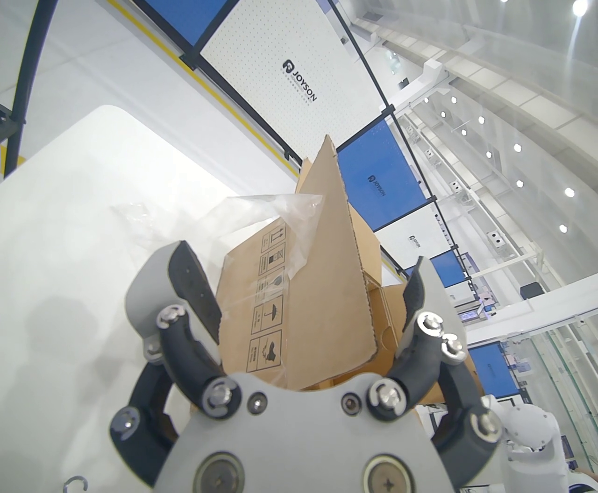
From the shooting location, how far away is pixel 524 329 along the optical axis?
13.300ft

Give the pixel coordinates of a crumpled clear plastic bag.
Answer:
(261, 210)

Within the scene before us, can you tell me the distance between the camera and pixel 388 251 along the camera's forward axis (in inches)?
148.25

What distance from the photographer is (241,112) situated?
2.069 meters

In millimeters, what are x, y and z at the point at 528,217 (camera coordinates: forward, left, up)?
(4941, -5300, 696)

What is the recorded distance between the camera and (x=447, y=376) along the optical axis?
7.7 centimetres

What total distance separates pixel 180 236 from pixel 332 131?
2.319 meters

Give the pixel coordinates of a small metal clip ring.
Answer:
[75, 482]

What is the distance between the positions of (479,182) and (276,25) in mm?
6403

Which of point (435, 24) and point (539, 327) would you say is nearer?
point (539, 327)

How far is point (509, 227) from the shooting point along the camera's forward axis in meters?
5.266

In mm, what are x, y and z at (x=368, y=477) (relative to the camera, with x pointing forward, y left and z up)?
(46, -14, -51)

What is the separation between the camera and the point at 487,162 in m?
5.503

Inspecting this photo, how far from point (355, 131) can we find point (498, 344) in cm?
508.9

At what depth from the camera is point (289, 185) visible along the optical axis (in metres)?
2.251

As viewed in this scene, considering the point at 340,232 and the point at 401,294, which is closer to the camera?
the point at 340,232

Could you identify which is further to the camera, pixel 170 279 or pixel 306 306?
pixel 306 306

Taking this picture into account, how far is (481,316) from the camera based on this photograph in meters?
4.716

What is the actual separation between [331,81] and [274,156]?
2.748ft
